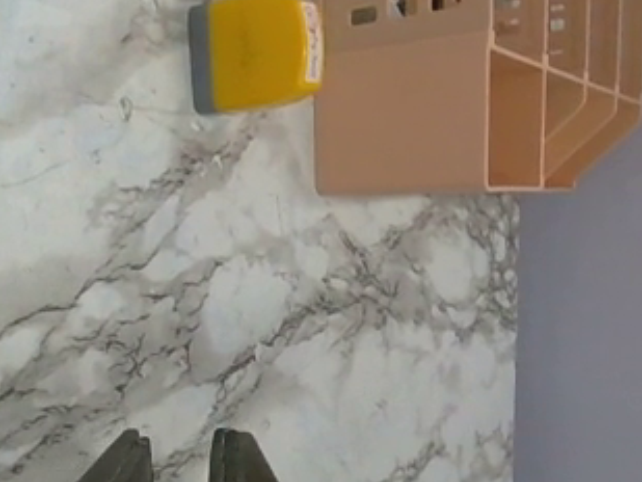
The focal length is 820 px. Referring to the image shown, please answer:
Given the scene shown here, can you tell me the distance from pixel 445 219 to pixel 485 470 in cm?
21.7

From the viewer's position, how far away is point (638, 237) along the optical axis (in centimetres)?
68.2

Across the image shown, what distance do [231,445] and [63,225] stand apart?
0.569ft

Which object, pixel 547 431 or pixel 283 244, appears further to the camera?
pixel 547 431

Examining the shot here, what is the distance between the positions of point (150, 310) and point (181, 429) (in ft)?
0.179

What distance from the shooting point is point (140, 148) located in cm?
31.4

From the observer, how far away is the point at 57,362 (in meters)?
0.276

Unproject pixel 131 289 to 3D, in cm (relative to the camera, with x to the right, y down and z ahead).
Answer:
(-7.3, 1.9, 30.9)

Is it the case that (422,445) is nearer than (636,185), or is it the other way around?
(422,445)

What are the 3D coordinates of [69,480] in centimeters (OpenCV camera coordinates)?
(-9.1, 8.6, 27.9)

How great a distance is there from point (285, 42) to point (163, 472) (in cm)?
17.6

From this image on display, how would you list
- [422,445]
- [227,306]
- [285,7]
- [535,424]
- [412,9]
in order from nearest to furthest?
[285,7], [227,306], [412,9], [422,445], [535,424]

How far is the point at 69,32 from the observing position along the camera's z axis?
285 millimetres

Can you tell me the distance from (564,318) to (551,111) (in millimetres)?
253

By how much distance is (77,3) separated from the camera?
0.288 meters

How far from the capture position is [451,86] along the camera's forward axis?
1.259 feet

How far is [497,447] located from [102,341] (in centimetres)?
46.1

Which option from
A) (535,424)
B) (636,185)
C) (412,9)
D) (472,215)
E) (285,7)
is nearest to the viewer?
(285,7)

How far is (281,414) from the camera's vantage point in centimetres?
39.9

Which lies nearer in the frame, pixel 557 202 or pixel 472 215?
pixel 472 215

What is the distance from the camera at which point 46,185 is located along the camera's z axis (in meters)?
0.274

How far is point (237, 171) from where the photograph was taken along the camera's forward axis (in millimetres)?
368

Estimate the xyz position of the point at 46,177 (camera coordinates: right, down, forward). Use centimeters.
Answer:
(-9.4, -2.2, 27.4)
